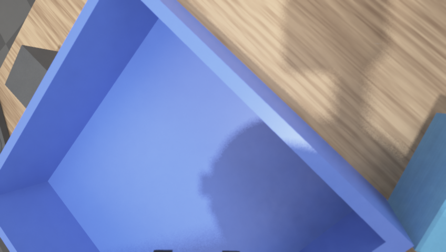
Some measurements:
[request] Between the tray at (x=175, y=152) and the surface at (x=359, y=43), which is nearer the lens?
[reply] The surface at (x=359, y=43).
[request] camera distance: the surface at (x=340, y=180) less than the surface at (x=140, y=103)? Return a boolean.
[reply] True
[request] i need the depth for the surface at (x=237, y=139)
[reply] Roughly 16.5 cm.
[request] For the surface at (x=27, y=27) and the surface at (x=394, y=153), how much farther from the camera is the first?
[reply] Roughly 8.9 cm.
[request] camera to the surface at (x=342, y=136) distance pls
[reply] Roughly 14.6 cm.
